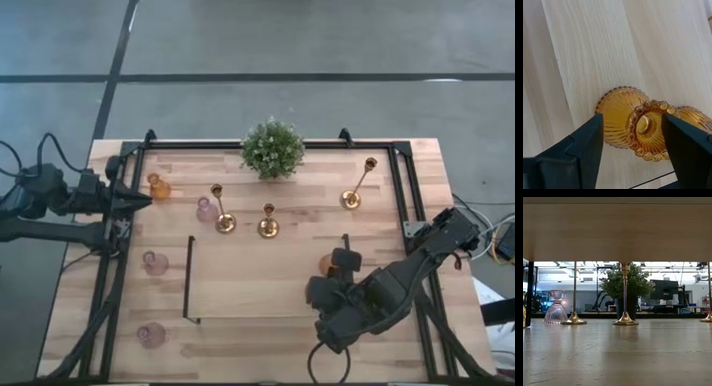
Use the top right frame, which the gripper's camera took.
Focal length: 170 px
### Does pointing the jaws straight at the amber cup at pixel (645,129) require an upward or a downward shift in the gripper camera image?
down

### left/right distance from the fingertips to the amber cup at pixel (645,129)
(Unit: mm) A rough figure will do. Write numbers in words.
right: eleven millimetres

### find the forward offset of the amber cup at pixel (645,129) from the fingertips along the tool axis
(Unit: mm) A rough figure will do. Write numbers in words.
thirty-one millimetres

